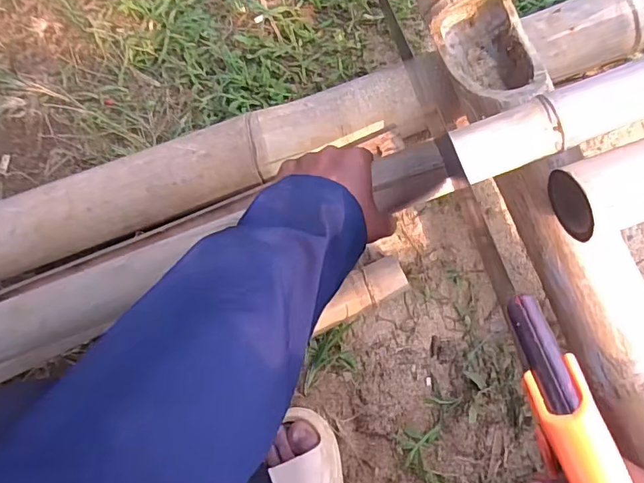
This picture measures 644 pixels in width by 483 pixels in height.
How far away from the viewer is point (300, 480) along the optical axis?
0.514m

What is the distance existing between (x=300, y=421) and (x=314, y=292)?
11.02 inches

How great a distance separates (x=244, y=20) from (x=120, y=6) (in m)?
0.160

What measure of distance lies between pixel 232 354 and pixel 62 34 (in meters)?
0.594

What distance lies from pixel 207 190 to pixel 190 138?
0.061 metres

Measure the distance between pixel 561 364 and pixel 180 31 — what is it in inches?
23.72

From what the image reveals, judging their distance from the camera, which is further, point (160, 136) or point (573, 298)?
point (160, 136)

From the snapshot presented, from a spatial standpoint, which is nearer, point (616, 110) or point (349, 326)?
point (616, 110)

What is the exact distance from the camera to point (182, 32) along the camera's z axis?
0.639 m

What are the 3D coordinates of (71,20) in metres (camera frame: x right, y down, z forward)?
(-0.323, -0.287, 0.648)

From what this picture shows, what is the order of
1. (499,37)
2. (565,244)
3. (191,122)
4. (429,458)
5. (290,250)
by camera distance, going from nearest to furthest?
1. (290,250)
2. (565,244)
3. (499,37)
4. (429,458)
5. (191,122)

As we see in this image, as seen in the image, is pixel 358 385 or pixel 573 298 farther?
pixel 358 385

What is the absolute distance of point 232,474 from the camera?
25.5 cm

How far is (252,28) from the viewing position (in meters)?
0.643

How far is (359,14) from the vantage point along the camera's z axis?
62.2 centimetres

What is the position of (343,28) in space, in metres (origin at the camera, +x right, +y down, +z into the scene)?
(0.030, -0.281, 0.625)

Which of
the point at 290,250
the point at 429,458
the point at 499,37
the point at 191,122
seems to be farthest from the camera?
the point at 191,122

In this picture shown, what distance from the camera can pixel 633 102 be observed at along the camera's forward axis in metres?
0.393

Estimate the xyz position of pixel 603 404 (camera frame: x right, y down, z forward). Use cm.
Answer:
(27.8, 16.1, 45.7)

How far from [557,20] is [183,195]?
473 millimetres

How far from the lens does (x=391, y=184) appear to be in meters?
0.412

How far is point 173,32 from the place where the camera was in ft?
2.103

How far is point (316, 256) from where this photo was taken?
34.1 cm
